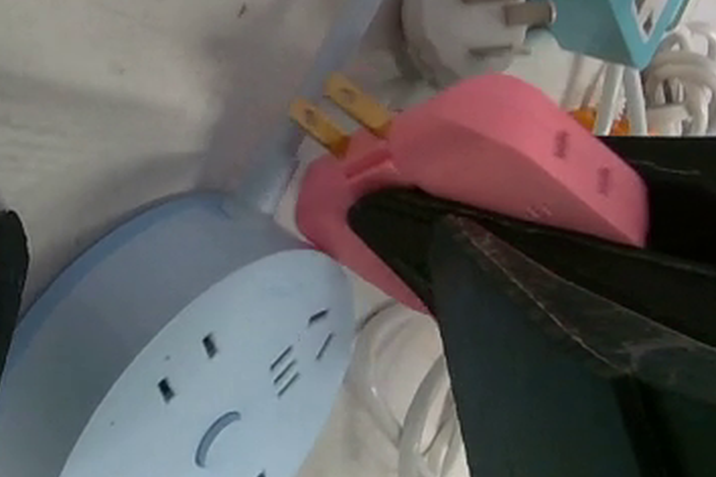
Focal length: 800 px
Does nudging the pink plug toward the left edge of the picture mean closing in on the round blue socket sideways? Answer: yes
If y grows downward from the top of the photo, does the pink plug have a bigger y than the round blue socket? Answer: no
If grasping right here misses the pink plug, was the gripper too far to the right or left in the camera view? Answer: left
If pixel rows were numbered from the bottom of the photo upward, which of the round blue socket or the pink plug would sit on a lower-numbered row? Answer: the round blue socket
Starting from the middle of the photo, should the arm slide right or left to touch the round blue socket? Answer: left
